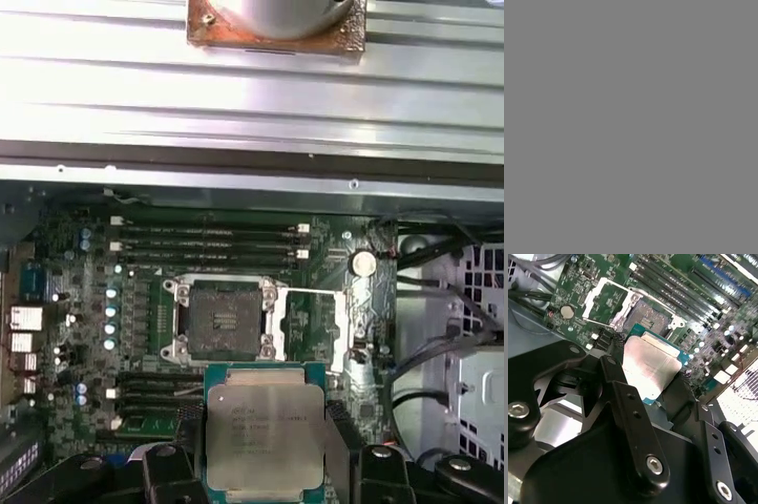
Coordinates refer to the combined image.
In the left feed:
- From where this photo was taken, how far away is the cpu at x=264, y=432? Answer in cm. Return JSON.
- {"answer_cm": 15}
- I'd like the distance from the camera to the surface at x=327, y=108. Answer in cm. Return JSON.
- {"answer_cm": 38}
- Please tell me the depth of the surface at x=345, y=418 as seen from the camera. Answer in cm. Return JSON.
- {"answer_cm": 14}
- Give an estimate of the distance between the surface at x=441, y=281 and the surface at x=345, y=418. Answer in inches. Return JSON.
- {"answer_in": 11}
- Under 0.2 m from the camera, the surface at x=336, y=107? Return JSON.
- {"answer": false}
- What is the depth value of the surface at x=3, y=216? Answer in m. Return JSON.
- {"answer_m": 0.25}
